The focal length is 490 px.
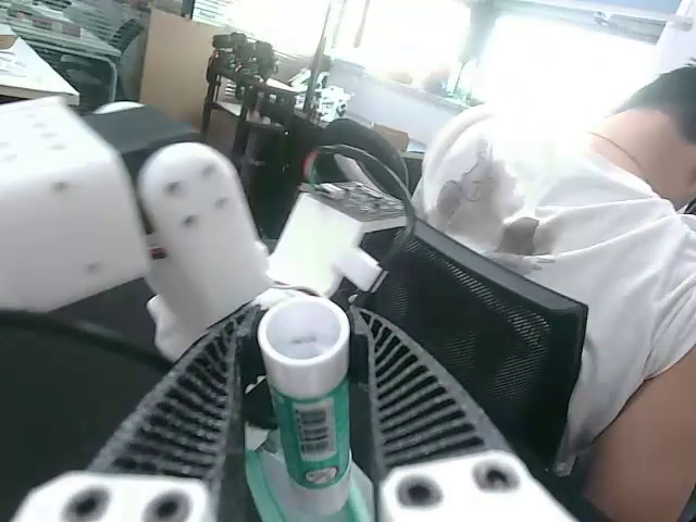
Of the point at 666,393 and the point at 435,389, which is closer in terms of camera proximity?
the point at 435,389

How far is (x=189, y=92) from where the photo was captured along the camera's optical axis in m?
3.328

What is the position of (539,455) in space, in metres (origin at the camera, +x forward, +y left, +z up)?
(0.489, -0.181, -0.192)

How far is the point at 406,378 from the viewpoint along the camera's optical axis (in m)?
0.107

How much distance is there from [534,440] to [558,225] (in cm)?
21.7

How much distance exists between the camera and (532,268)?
1.618 feet

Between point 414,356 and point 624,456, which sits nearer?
point 414,356

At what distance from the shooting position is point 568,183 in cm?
50.9

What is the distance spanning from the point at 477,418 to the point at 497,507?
0.074ft

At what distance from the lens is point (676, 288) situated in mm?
451

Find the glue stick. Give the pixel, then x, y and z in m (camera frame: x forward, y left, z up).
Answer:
[306,404], at (0.130, 0.014, -0.038)

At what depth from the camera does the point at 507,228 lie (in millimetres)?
515

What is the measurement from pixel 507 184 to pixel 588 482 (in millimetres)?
309

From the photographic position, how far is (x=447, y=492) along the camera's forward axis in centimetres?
7.4

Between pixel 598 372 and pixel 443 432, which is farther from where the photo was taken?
pixel 598 372

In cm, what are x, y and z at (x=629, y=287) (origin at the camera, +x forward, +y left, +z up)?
(46.5, -25.7, -2.5)

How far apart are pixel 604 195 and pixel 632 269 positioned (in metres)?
0.081

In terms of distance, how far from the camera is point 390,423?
0.308 ft
